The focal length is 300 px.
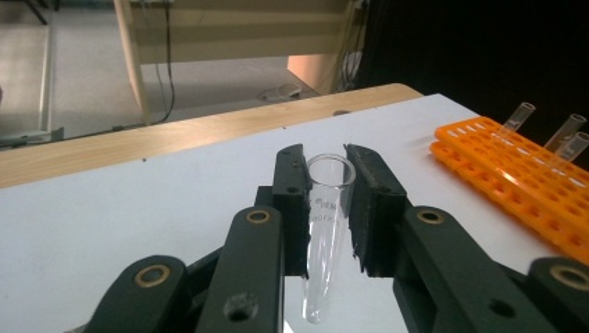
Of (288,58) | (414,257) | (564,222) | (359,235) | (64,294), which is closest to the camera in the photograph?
(414,257)

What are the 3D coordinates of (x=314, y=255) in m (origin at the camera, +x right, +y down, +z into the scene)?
(0.007, 0.030, 0.101)

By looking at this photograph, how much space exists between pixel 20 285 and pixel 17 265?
2.1cm

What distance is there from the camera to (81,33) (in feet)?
8.219

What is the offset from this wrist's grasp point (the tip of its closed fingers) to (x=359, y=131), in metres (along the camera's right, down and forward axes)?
(0.095, -0.062, 0.371)

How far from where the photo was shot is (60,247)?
0.258 m

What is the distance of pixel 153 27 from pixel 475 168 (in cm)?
139.2

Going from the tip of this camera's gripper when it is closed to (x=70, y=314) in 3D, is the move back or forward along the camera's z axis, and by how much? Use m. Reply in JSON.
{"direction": "forward", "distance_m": 0.106}

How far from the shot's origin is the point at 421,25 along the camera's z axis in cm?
131.7

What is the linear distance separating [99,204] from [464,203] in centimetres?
42.0

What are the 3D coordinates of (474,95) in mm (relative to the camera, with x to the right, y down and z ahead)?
(714, -279, 1177)

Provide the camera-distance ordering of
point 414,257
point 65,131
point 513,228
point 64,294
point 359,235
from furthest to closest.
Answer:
point 65,131
point 513,228
point 64,294
point 359,235
point 414,257

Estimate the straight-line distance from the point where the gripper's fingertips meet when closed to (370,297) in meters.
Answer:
0.193

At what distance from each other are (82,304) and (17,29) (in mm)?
3176

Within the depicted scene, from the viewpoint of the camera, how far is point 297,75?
2.263 m

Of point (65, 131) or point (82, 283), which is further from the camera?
point (65, 131)

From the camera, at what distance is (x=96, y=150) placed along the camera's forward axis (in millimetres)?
390

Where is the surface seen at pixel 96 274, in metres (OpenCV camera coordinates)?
(-0.161, 0.089, 0.244)

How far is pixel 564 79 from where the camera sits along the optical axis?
0.923m

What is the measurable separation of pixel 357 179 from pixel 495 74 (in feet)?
4.199

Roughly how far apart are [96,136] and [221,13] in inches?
47.52

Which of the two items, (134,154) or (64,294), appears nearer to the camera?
(64,294)

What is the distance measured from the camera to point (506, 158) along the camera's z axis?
387 millimetres

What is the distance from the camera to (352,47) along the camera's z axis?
1844 mm

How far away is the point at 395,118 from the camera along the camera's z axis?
534mm

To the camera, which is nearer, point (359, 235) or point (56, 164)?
point (359, 235)

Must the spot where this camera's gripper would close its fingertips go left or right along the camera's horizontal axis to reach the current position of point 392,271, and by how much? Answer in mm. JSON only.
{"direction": "right", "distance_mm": 17}
